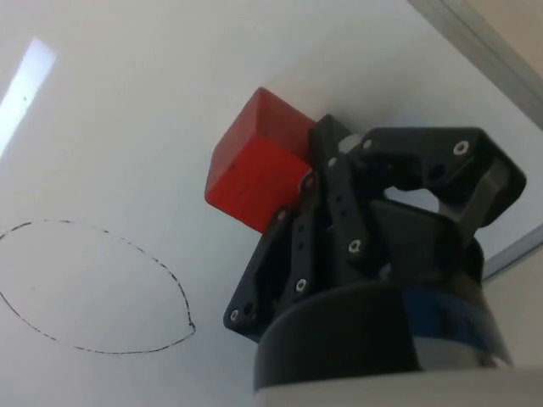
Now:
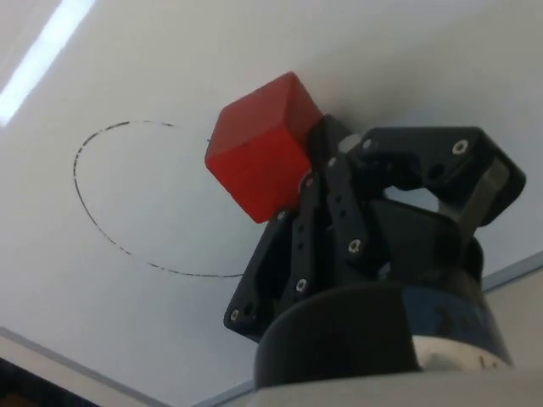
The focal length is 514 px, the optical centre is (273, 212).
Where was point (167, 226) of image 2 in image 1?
[84, 311]
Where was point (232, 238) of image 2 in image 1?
[146, 315]
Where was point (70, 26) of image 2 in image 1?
out of view
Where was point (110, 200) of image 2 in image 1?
[27, 292]
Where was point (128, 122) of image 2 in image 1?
[30, 222]
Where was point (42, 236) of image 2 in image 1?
out of view
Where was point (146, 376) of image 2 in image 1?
out of view
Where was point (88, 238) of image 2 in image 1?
[13, 328]
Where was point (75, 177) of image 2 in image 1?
out of view
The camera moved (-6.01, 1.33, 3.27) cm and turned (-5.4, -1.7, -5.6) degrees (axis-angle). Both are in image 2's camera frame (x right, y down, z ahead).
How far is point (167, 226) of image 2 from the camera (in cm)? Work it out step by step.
Same point in image 1: (84, 311)
Lens distortion: small
With the camera's turn undone = (84, 311) rotated by (5.4, 1.7, 5.6) degrees = (97, 243)
Shift in x = 97 − 167 = -70 px
Pixels from centre = 97 − 273 = -176 px
Depth = (focal length × move right − pixels from centre × move ahead) / shift = (514 × (-6.01) − (-176) × 3.27) / (-70) = (-3089.14 − (-575.52)) / (-70) = -2513.62 / (-70) = 35.9 cm
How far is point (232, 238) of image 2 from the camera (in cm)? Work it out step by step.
Same point in image 1: (146, 315)
Lens distortion: small
With the camera's turn undone = (146, 315) rotated by (5.4, 1.7, 5.6) degrees = (157, 253)
Shift in x = 157 − 232 = -75 px
Pixels from centre = 157 − 273 = -116 px
Depth = (focal length × move right − pixels from centre × move ahead) / shift = (514 × (-6.01) − (-116) × 3.27) / (-75) = (-3089.14 − (-379.32)) / (-75) = -2709.82 / (-75) = 36.1 cm
